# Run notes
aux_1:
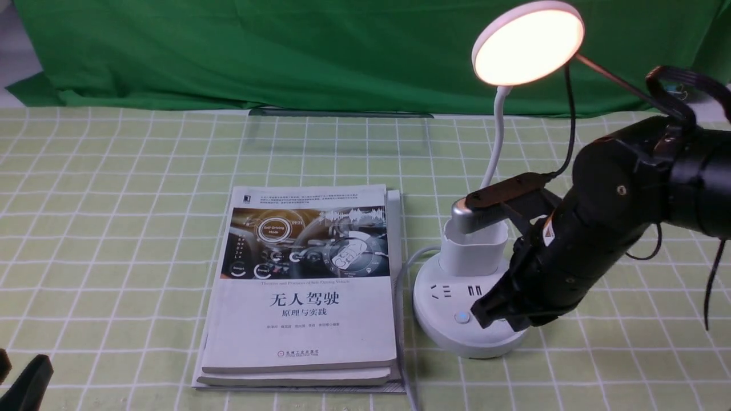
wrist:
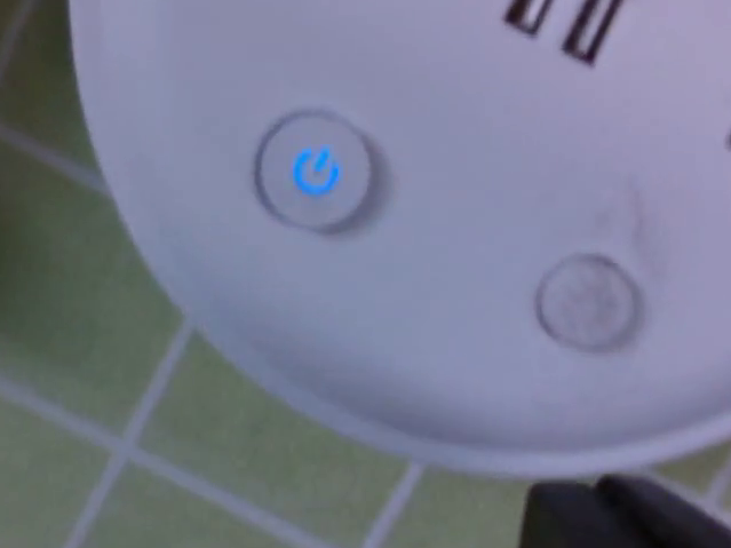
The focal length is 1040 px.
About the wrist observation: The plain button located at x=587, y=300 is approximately 15 mm in width.
